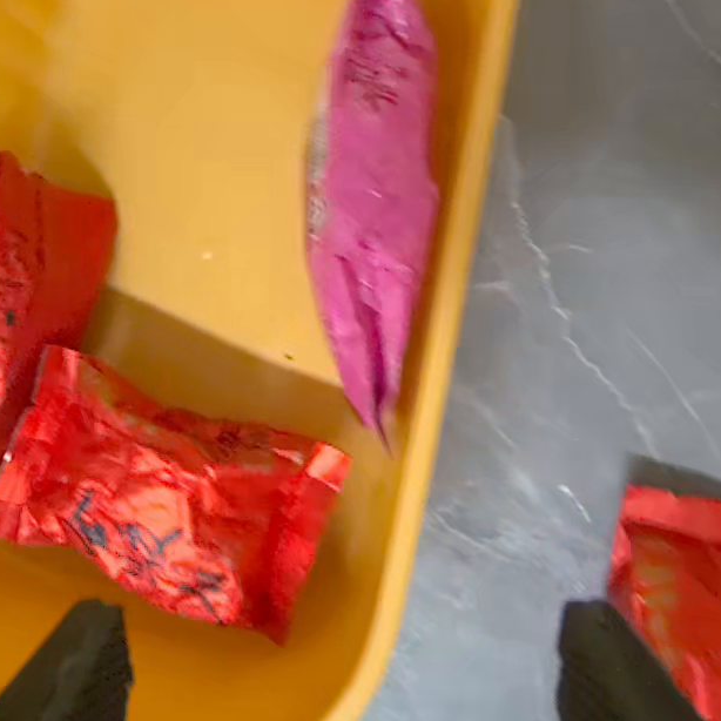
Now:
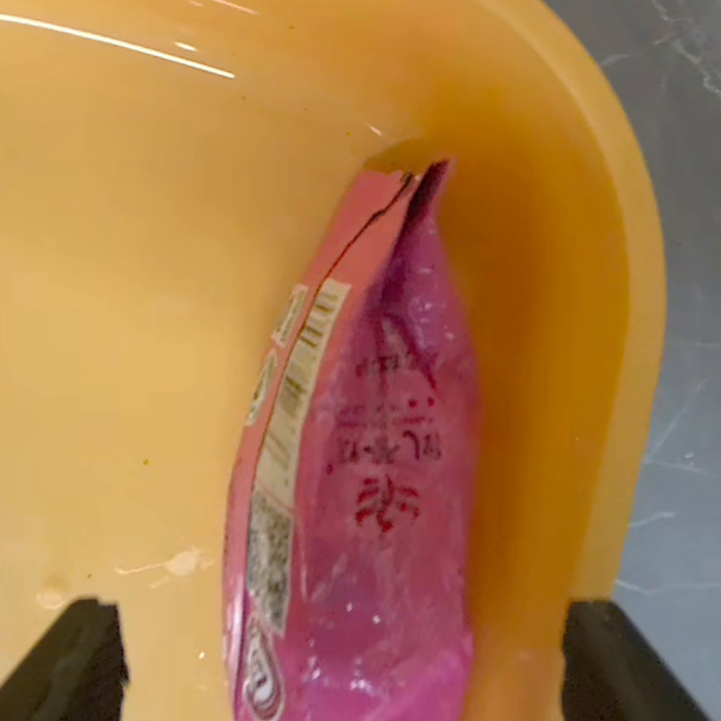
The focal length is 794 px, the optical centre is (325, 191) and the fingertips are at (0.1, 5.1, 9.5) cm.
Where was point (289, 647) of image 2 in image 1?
[329, 178]
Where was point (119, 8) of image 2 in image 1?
out of view
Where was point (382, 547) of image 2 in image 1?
[375, 118]
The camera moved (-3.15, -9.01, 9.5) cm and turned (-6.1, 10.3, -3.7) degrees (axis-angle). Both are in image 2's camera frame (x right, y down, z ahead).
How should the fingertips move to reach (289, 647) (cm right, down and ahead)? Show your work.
Same point in image 1: (329, 178)
Lens distortion: small
Without the rotation = (329, 178) rotated by (6.1, -10.3, 3.7) degrees = (188, 88)
Parallax in y = 88 - 647 = -559 px
Pixels from centre = 88 - 191 = -103 px
Depth = (focal length · move down - pixels from centre · move ahead) / parallax = (794 · (-9.01) - (-103) · 9.5) / (-559) = (-7153.94 - (-978.5)) / (-559) = -6175.44 / (-559) = 11.0 cm
Right of the camera ≈ -0.5 cm
Down from the camera ≈ 5.9 cm
Offset = (right, down, depth) - fingertips = (-0.5, 5.9, 11.0) - (0.1, 5.1, 9.5) = (-0.6, 0.8, 1.5) cm
If I closed now, would that point be between the fingertips? maybe
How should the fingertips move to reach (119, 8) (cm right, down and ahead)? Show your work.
Same point in image 1: out of view, so can't triangulate
Depth by eye ≈ 16.1 cm
Right of the camera ≈ -4.2 cm
Down from the camera ≈ -3.5 cm
Offset = (right, down, depth) - fingertips = (-4.2, -3.5, 16.1) - (0.1, 5.1, 9.5) = (-4.3, -8.6, 6.6) cm
If I closed now, would that point be between the fingertips? no
